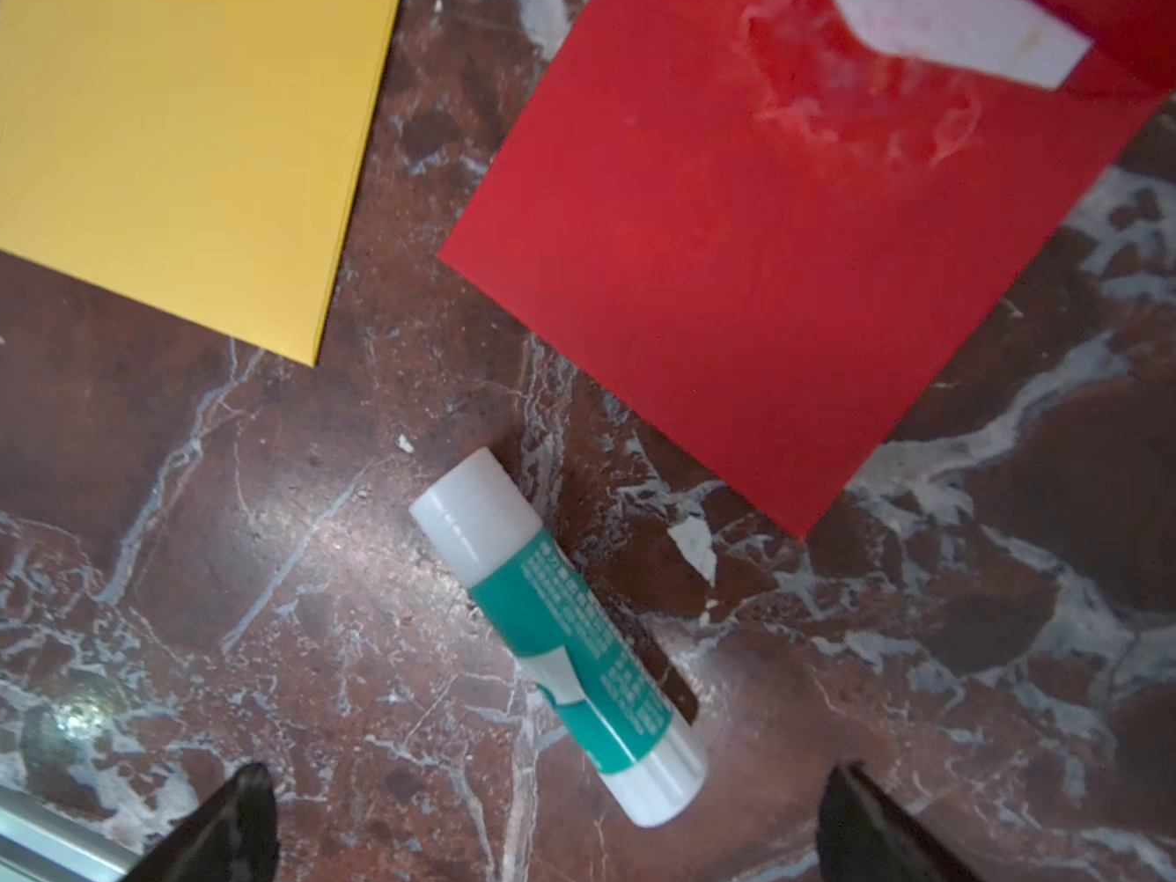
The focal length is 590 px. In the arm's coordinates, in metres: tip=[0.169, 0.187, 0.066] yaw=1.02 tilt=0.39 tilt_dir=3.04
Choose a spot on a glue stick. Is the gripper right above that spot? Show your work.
Glue stick: at (555, 641)
Going straight down, the gripper lands at: (577, 673)
Error right in the picture ≈ -0.005 m
Error up in the picture ≈ 0.006 m
Picture right, in the arm's axes = (cos(yaw), sin(yaw)) = (cos(1.02), sin(1.02)) = (0.523, 0.852)
Picture up, in the arm's axes = (-sin(yaw), cos(yaw)) = (-0.852, 0.523)
Move = error right * picture right + error up * picture up = -0.005 * (0.523, 0.852) + 0.006 * (-0.852, 0.523) = (-0.008, -0.001) m
Goal = tip + move = (0.169, 0.187) + (-0.008, -0.001) = (0.161, 0.186) m
Distance to move = sqrt((-0.008)^2 + (-0.001)^2) = 0.008 m
Lined up (within 0.02 m)? 0.008 < 0.02, so yes
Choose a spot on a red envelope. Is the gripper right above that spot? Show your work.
Red envelope: at (771, 220)
Going straight down, the gripper lands at: (577, 673)
Error right in the picture ≈ 0.039 m
Error up in the picture ≈ 0.095 m
Picture right, in the arm's axes = (cos(yaw), sin(yaw)) = (cos(1.02), sin(1.02)) = (0.523, 0.852)
Picture up, in the arm's axes = (-sin(yaw), cos(yaw)) = (-0.852, 0.523)
Move = error right * picture right + error up * picture up = 0.039 * (0.523, 0.852) + 0.095 * (-0.852, 0.523) = (-0.061, 0.083) m
Goal = tip + move = (0.169, 0.187) + (-0.061, 0.083) = (0.108, 0.270) m
Distance to move = sqrt((-0.061)^2 + 0.083^2) = 0.103 m
Lined up (within 0.02 m)? 0.103 >= 0.02, so no
